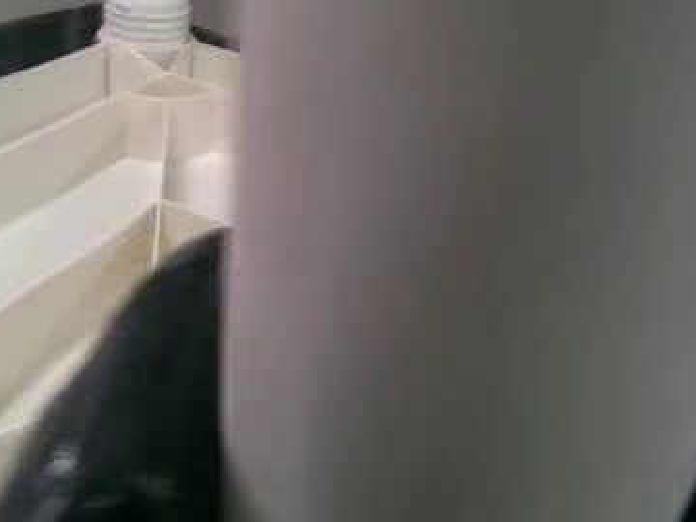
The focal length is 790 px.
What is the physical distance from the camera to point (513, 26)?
0.047 metres

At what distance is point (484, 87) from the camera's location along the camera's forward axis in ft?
0.161

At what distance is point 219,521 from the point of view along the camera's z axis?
0.208 feet

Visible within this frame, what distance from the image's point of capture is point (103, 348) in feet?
0.221

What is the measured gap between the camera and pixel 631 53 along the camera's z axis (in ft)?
0.156

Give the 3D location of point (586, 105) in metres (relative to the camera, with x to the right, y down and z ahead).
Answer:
(0.015, -0.010, 0.049)

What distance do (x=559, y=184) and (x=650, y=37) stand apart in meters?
0.011

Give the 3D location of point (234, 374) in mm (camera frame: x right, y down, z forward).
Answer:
(-9, 8, 60)

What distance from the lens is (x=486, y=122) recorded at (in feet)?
0.164

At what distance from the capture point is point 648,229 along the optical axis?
5.5 centimetres

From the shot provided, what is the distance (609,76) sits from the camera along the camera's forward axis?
4.8 cm

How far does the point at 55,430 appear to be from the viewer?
6.0cm

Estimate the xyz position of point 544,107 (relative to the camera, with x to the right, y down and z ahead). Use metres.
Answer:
(0.012, -0.010, 0.049)
